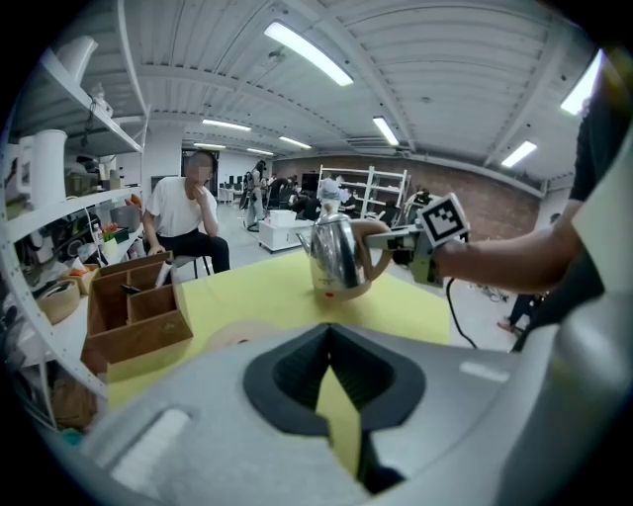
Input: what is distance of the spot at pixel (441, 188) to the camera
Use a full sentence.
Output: The camera sees the spot at pixel (441, 188) at a depth of 327.2 cm.
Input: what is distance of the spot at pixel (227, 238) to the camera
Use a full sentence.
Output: The camera sees the spot at pixel (227, 238) at a depth of 253.0 cm.
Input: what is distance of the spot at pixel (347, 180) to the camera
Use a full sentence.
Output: The camera sees the spot at pixel (347, 180) at a depth of 465.7 cm.
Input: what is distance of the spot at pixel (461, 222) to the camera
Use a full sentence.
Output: The camera sees the spot at pixel (461, 222) at a depth of 17.7 cm.
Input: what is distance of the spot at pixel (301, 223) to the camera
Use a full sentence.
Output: The camera sees the spot at pixel (301, 223) at a depth of 253.2 cm.
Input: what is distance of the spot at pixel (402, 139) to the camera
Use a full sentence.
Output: The camera sees the spot at pixel (402, 139) at a depth of 312.4 cm.
